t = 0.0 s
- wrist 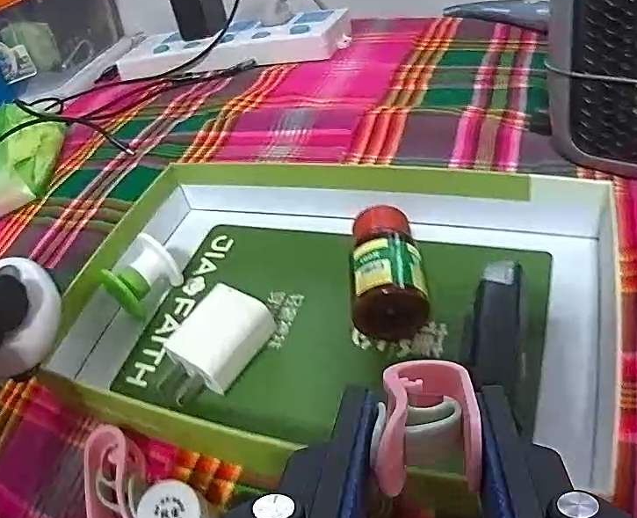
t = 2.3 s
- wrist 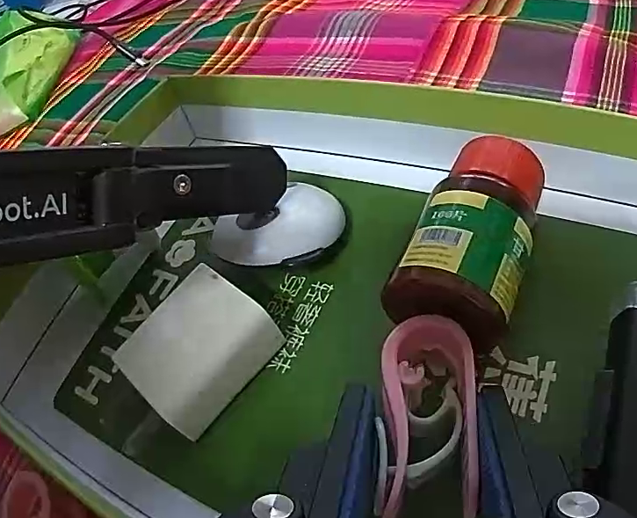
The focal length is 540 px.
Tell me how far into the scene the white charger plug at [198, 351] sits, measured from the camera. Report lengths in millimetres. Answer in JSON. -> {"answer_mm": 137}
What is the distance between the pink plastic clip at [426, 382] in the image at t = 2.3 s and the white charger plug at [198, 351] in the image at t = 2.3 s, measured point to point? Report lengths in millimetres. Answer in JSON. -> {"answer_mm": 58}
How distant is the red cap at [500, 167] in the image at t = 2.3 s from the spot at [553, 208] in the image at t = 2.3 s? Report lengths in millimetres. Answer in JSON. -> {"answer_mm": 34}
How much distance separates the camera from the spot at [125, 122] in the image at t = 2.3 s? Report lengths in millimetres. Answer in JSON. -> {"answer_mm": 201}
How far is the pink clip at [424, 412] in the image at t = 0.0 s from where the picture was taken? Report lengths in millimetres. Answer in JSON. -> {"answer_mm": 113}
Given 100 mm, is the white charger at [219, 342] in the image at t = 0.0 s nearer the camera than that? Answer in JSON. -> {"answer": false}
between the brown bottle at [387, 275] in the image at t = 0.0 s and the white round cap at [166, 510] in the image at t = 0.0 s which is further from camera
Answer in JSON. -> {"answer": "brown bottle"}
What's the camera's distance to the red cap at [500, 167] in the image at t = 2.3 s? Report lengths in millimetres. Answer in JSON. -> {"answer_mm": 135}
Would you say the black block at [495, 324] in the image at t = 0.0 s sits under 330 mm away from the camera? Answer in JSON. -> {"answer": true}
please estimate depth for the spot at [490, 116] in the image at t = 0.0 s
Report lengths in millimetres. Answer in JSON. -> {"answer_mm": 333}
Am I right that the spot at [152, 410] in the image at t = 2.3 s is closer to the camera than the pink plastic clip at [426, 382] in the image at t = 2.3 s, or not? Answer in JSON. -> {"answer": false}
